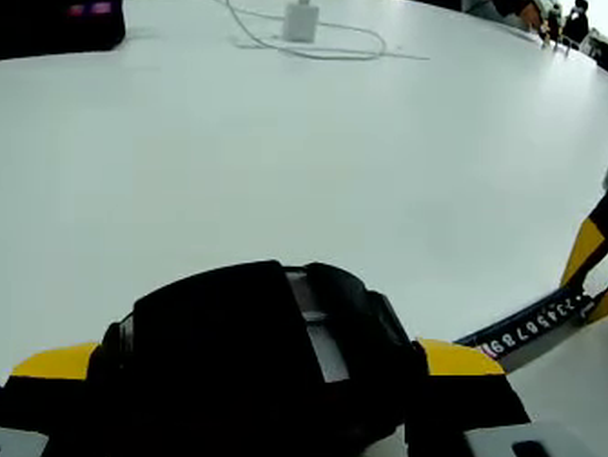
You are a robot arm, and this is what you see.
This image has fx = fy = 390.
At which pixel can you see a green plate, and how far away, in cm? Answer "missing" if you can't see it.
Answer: missing
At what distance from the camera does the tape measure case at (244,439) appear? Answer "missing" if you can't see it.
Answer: 7.1 cm.
